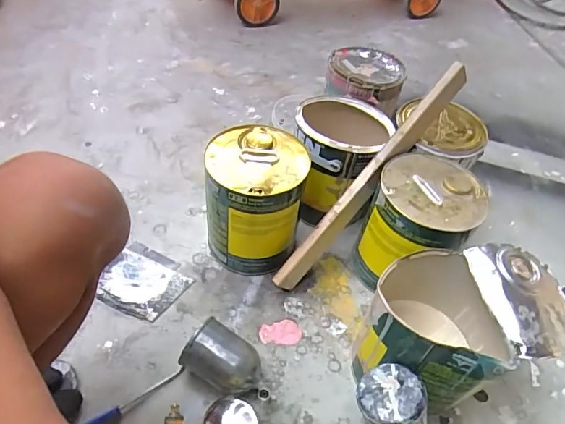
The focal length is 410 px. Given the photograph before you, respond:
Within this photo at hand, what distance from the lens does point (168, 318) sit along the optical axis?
26.46 inches

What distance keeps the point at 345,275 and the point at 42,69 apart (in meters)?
0.992

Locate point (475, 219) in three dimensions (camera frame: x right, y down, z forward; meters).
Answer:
(0.278, 0.011, 0.597)

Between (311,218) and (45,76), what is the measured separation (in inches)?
33.32

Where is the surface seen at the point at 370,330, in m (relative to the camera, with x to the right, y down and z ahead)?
(0.118, 0.157, 0.551)

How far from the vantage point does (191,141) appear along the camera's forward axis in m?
0.975

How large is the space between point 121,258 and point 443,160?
580 millimetres

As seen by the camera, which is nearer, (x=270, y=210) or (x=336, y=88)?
(x=270, y=210)

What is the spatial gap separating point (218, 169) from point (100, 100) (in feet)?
1.988

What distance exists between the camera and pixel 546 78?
1330 mm

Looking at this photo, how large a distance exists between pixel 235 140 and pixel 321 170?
15.7cm

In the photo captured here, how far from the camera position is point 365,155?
0.681m

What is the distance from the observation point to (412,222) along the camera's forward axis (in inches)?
23.08

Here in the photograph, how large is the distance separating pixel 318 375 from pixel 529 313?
1.002 feet

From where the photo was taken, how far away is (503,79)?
131.3 cm

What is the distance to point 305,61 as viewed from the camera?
1.238 m

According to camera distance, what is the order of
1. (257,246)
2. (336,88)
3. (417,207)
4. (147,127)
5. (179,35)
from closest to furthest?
(417,207), (257,246), (336,88), (147,127), (179,35)

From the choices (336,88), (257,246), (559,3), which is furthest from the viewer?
(559,3)

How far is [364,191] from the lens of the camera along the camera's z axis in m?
0.680

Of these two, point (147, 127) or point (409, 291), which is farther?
point (147, 127)

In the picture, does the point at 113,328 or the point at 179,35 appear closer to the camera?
the point at 113,328

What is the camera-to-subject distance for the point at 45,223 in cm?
32.1

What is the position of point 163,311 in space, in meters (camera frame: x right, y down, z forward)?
(-0.194, 0.163, 0.678)
